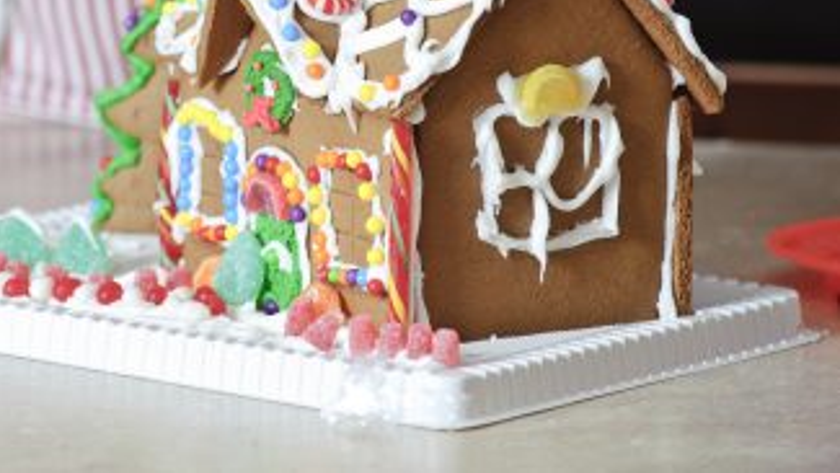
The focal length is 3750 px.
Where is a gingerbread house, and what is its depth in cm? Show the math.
Location: (417, 99)
Endpoints: (127, 37), (691, 161)
Apparent size = √((691 - 127)² + (161 - 37)²) = 577 px
Real size ≈ 18.2 cm
Depth = focal length · real size / apparent size = 3750 · 18.2 / 577 = 118.3 cm
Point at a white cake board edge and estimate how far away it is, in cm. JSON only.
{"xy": [301, 365], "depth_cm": 112.7}
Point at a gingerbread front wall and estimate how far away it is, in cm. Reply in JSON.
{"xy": [453, 171], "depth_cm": 115.9}
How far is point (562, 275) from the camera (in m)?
1.184
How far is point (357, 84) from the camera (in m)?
1.148
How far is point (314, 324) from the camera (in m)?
1.142
